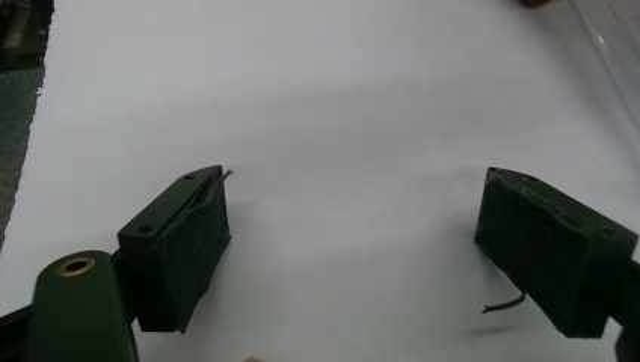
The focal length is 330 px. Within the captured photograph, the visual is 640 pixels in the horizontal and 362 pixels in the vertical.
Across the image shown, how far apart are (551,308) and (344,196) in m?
0.061

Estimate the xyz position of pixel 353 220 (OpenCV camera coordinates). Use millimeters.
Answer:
(11, 13, 105)

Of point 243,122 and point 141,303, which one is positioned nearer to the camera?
point 141,303

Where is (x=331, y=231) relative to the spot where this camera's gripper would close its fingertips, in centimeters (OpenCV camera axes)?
(-0.6, 0.8, -1.0)

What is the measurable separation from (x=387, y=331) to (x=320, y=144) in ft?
0.212

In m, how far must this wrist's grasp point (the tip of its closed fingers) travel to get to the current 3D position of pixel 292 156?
0.025

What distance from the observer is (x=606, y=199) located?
4.23 inches

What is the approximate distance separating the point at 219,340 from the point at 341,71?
4.12 inches

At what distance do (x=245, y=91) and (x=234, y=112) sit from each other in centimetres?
1.1

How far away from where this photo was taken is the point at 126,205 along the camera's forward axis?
0.315 ft

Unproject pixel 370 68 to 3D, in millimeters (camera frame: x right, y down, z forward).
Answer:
(21, -46, 134)

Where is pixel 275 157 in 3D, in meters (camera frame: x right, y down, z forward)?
(-0.016, -0.008, 0.116)

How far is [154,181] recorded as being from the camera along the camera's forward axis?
0.099 metres

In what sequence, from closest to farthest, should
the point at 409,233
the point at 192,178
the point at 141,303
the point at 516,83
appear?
the point at 141,303
the point at 192,178
the point at 409,233
the point at 516,83

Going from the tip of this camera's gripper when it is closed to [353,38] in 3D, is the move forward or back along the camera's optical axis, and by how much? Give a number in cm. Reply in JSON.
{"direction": "forward", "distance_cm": 2.9}

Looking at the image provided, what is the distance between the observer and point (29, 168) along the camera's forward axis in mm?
114

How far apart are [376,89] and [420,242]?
62 mm

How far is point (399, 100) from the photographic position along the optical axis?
0.417 ft

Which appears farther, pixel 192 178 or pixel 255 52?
pixel 255 52

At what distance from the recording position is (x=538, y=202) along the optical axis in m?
0.073

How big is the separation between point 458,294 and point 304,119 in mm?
78

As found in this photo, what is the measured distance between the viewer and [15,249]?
102 millimetres

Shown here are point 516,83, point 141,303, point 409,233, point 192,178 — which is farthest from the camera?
point 516,83

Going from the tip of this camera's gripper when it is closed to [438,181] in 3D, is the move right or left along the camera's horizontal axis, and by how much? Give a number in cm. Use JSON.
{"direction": "right", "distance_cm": 3.1}

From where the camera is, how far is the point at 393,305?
0.095 metres

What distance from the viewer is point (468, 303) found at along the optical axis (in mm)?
95

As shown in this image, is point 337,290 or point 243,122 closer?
point 337,290
